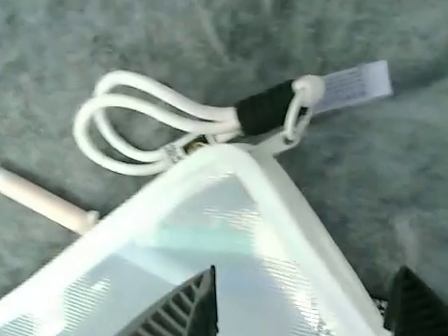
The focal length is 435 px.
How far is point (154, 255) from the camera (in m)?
0.226
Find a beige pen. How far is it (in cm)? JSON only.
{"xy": [33, 197], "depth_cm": 22.0}
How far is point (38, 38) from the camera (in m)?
0.218
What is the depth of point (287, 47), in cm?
20.6
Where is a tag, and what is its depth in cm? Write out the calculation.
Location: (355, 83)
Edges: (345, 70), (355, 104)
Span in pixels = √((355 − 345)² + (104 − 70)²) = 35 px
Physical span ≈ 1.6 cm
Distance = focal length × physical span ÷ span in pixels = 435 × 1.6 ÷ 35 = 19.9 cm
